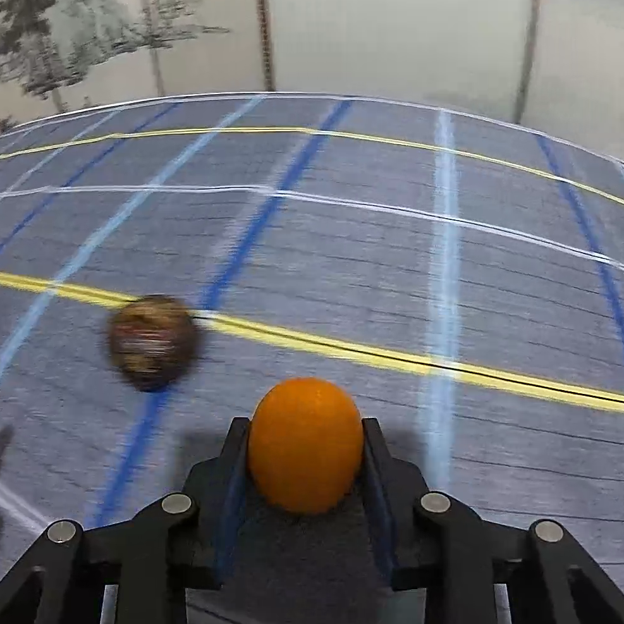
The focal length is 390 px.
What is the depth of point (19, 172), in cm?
33.3
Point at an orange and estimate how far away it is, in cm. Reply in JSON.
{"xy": [304, 454], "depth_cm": 9.6}
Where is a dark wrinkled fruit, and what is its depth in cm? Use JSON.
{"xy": [153, 335], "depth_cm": 13.5}
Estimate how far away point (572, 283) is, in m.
0.17
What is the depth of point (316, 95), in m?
0.38
